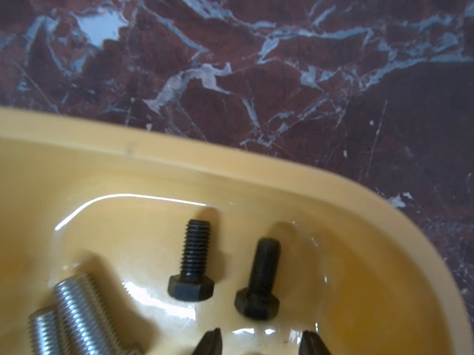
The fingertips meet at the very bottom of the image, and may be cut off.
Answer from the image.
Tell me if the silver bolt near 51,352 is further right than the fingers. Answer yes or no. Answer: no
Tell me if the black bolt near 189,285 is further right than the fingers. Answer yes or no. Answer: no
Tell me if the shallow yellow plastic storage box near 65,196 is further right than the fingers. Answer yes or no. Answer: no
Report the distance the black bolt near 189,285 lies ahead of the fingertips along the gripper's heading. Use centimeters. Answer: 1.2 cm
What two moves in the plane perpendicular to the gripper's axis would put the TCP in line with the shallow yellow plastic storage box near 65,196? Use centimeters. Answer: 8.5 cm to the left, then 4.7 cm up
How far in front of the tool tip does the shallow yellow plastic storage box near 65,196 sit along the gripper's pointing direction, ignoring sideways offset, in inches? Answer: 1.2 in
